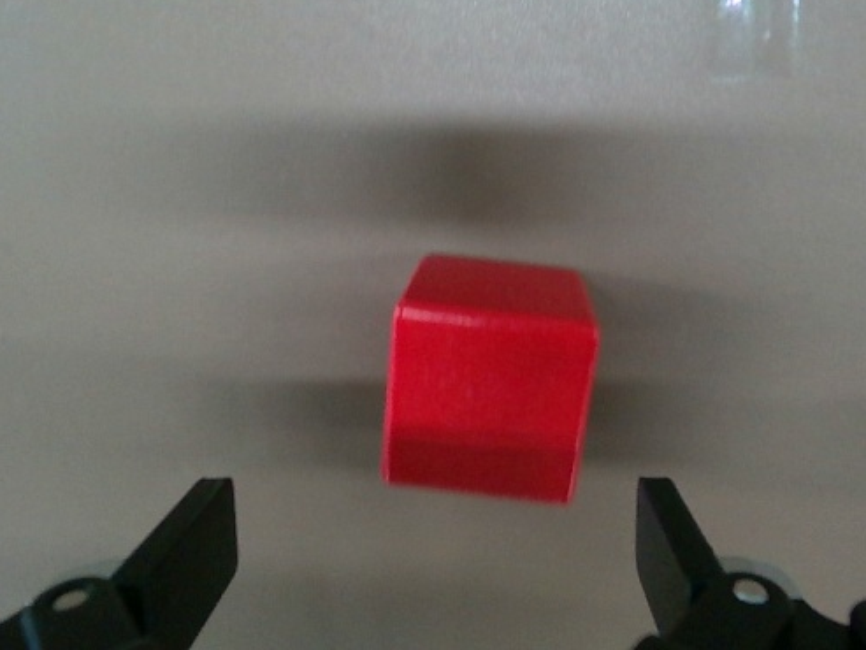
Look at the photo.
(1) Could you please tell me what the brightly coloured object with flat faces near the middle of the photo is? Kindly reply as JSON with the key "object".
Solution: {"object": "red block"}
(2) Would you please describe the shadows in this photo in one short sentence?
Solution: Soft, blurry-edged shadows fall across the surface.
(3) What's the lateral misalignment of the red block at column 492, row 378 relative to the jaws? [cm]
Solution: right by 1.3
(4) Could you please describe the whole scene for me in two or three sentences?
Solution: A red block sits on a plain greyish surface near the middle of the view. Two black gripper fingers reach in from the lower left and lower right corners. Soft shadows stretch across the surface, and there is a shiny patch near the top right.
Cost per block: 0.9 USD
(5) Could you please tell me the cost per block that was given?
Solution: 0.9 USD per block
